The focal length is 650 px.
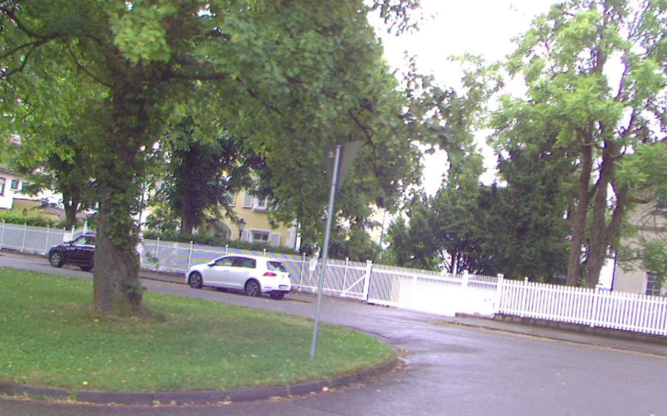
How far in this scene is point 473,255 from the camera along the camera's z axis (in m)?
35.8

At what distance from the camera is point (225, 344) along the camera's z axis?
31.9ft

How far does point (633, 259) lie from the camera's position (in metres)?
24.2

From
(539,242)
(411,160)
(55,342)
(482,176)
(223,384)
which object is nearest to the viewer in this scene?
(223,384)

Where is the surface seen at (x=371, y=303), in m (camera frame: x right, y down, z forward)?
(1.57, 3.80, 26.73)

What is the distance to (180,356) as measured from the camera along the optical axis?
28.3 ft

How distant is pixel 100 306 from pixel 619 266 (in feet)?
80.2

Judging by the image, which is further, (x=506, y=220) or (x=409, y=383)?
(x=506, y=220)

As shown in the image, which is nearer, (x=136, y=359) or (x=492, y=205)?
(x=136, y=359)

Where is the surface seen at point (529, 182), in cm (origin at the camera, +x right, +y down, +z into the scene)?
(867, -104, 2928)

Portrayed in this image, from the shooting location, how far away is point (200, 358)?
8.60 metres

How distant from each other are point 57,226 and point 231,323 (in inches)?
1383

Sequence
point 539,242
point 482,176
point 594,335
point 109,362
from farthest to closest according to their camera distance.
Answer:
1. point 539,242
2. point 594,335
3. point 482,176
4. point 109,362

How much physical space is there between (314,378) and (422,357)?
4.24 metres

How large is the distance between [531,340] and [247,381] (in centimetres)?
1198

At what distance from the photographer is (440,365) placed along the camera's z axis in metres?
11.0

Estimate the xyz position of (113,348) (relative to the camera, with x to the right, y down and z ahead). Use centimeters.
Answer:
(-304, 186, 884)

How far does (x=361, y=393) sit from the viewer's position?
8.20 meters

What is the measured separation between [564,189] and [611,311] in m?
10.2

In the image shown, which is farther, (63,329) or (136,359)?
(63,329)

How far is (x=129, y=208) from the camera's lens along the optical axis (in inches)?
440

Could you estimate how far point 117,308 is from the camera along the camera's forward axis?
10760mm

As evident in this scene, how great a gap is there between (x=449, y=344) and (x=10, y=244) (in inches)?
1259
